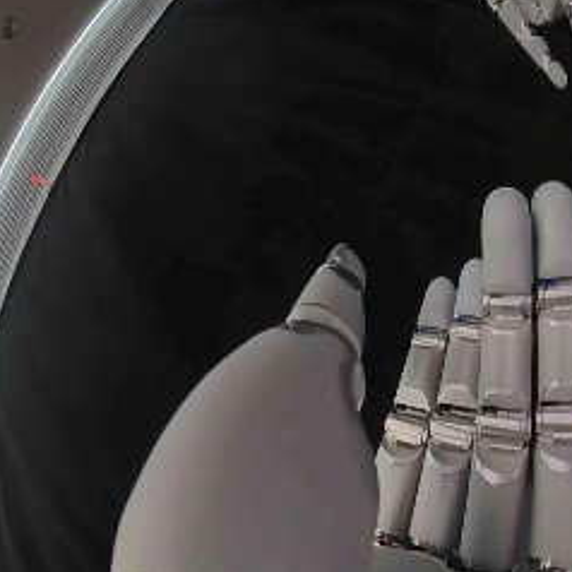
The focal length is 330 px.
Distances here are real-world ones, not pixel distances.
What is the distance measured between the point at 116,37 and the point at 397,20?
3.495 feet

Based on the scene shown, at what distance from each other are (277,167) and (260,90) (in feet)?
0.792

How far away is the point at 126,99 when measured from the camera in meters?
1.072

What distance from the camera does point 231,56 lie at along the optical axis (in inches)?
37.39

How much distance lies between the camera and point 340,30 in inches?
33.68

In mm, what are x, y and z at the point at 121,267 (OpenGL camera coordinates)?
(-423, 48, -800)

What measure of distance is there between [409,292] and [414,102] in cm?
38.9

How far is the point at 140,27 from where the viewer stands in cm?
119.1

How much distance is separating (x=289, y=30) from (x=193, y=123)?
0.368m

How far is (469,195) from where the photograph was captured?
59.2 cm

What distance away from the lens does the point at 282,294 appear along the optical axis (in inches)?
25.38

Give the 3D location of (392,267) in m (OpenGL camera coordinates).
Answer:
(0.201, 0.030, -0.599)

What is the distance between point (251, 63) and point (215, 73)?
11.8cm

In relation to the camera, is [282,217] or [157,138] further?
[157,138]

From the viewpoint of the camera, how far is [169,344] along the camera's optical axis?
2.241ft

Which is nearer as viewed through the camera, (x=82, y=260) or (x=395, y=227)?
(x=395, y=227)

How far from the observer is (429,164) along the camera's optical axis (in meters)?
0.640

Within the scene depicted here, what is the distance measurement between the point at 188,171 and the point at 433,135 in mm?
595

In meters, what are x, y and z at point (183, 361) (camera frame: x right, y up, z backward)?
(-0.214, -0.120, -0.660)

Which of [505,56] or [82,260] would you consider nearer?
[505,56]

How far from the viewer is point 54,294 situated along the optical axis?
0.872m
